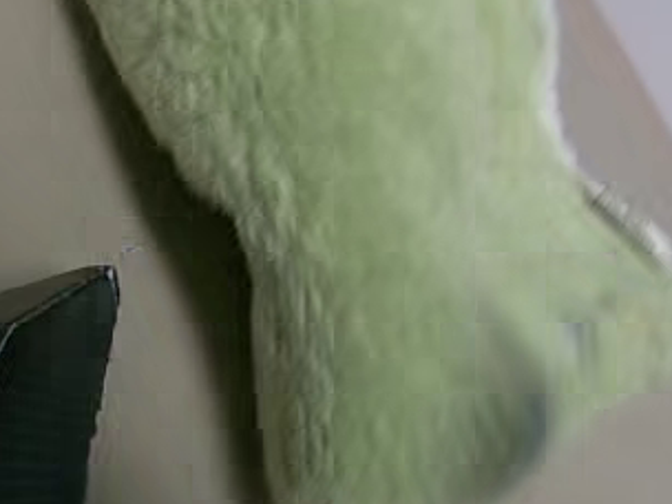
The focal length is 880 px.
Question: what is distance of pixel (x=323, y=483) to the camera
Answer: 111 mm

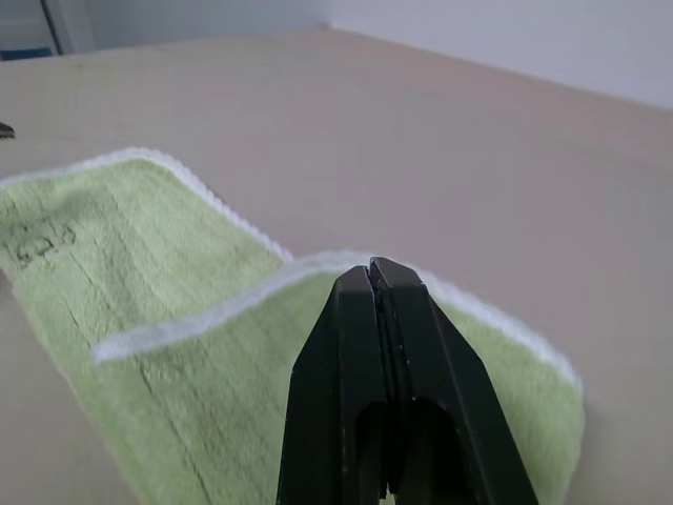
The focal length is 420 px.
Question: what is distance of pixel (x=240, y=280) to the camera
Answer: 217 mm

